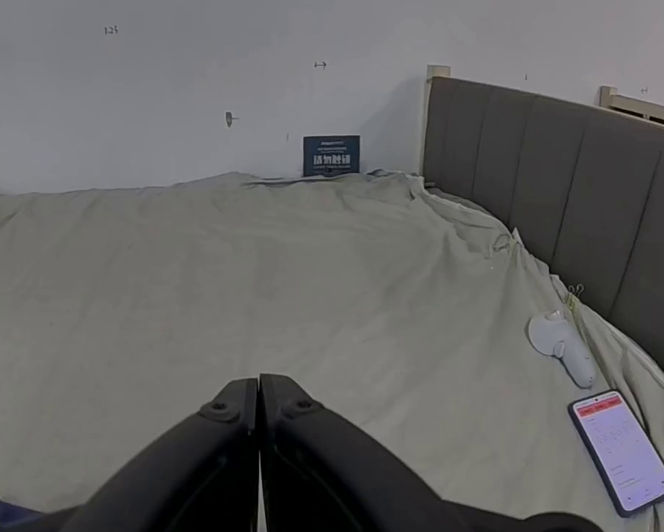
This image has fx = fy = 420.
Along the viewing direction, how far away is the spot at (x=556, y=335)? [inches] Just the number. 21
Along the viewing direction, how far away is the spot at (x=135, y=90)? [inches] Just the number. 40
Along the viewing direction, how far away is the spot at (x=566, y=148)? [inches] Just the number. 24
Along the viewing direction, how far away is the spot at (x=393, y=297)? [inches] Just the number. 25
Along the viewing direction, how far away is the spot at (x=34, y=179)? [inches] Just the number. 42
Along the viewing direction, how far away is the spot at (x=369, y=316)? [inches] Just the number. 23
